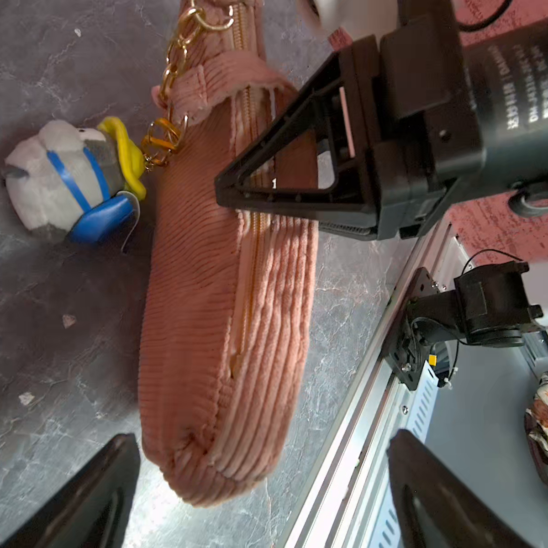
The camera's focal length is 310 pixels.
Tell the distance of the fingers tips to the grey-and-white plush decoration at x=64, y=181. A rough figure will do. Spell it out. Eighteen centimetres
